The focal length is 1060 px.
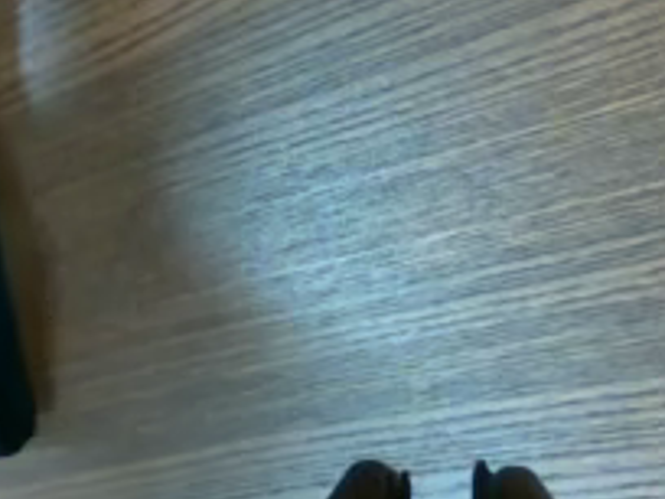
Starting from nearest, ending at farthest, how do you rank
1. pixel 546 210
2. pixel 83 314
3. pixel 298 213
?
pixel 546 210
pixel 298 213
pixel 83 314

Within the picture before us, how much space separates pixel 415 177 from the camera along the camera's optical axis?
0.648 ft

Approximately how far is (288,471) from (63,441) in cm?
6.0

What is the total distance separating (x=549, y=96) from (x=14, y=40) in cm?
12.3

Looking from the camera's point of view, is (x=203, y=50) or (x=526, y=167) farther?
(x=203, y=50)

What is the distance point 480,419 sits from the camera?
0.202 metres

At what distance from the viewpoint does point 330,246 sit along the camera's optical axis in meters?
0.210

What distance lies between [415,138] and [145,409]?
9.1cm

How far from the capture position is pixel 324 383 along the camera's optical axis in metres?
0.217

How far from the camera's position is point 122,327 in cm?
24.0

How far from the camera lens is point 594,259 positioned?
0.184m

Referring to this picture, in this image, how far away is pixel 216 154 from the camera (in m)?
0.218

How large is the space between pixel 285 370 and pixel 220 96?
0.187 feet

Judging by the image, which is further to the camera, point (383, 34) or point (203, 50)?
point (203, 50)

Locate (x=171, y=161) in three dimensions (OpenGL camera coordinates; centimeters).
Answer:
(-3.3, 1.9, -22.4)

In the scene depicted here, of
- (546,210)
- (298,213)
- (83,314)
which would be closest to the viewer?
(546,210)

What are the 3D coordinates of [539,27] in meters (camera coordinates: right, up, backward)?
(0.036, 0.039, -0.180)

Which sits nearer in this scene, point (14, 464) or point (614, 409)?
point (614, 409)

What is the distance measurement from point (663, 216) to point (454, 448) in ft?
0.202

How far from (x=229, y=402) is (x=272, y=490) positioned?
20 millimetres

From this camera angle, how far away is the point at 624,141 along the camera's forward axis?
177 mm

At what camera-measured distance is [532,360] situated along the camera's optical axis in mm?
194

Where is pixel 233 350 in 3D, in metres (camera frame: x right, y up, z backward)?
(-0.020, -0.020, -0.226)
